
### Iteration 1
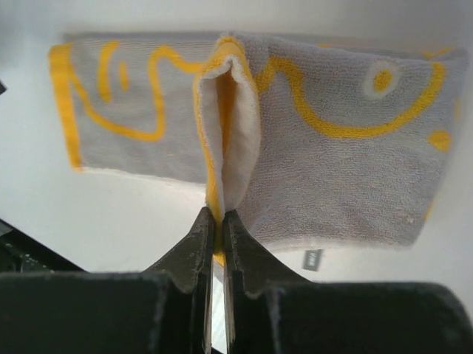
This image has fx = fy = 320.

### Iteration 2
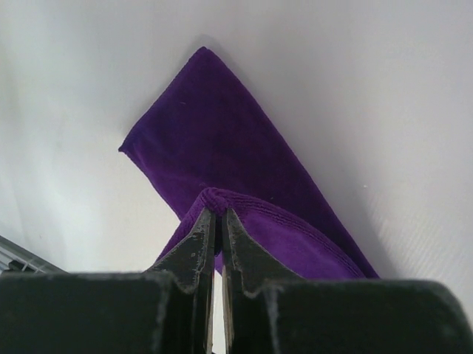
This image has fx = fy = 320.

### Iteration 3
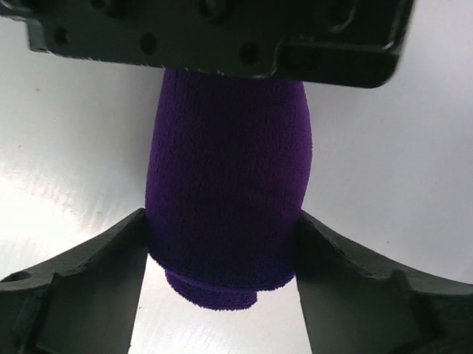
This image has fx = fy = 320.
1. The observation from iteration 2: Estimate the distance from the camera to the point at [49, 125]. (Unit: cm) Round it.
38 centimetres
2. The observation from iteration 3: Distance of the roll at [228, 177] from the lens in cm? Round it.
11 centimetres
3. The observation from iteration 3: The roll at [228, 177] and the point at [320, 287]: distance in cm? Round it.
5 centimetres
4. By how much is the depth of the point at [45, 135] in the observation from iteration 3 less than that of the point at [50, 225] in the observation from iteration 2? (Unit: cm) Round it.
33 centimetres
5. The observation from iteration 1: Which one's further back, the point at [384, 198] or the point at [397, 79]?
the point at [384, 198]
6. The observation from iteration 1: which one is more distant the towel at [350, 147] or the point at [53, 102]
the point at [53, 102]
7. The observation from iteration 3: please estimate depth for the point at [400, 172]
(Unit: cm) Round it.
22 centimetres
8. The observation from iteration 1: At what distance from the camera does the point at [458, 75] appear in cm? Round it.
19 centimetres
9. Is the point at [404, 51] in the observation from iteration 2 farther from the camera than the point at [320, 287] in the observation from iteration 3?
yes
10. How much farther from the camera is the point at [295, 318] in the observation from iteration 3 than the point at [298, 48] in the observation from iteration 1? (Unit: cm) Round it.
3 centimetres
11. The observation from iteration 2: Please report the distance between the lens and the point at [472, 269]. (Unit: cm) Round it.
24 centimetres
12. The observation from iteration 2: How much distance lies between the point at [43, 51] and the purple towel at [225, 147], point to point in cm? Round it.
24 centimetres
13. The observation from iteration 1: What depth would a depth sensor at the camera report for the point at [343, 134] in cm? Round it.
21 centimetres
